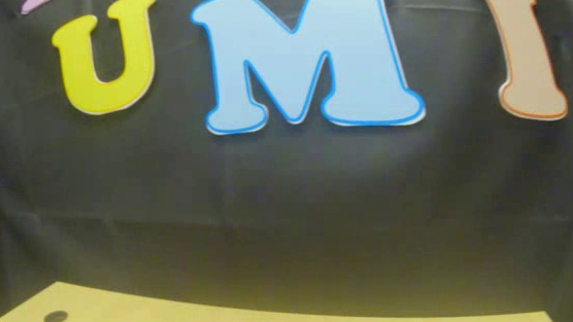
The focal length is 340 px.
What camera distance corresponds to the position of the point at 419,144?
1.553ft

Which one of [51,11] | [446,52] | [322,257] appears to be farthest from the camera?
[51,11]

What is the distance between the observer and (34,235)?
704 mm

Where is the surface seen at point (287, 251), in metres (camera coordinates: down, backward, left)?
(0.176, -0.552, -0.004)

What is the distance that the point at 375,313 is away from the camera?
20.31 inches

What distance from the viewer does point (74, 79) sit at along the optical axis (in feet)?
2.115

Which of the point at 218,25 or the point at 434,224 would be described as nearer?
the point at 434,224

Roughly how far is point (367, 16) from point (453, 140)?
245 mm

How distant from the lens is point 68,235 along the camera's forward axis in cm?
68.1

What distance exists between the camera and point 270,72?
0.538 metres

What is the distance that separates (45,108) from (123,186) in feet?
1.099

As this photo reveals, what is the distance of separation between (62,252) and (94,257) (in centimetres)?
12.7

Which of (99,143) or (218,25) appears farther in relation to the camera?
(99,143)

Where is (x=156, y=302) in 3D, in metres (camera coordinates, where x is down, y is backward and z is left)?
(0.324, -0.572, 0.260)

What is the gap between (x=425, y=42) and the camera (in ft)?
1.491

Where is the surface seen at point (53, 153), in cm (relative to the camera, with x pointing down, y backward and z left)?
(-5.2, -67.0, 56.0)

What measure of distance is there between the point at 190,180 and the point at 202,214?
3.01 inches

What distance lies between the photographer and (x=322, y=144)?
52.2 centimetres

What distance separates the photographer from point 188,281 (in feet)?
2.013

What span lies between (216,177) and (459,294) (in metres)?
0.491

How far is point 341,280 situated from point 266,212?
0.187 metres

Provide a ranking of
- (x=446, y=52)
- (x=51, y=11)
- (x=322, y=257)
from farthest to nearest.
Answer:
(x=51, y=11) > (x=322, y=257) > (x=446, y=52)

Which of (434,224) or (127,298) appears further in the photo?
(127,298)
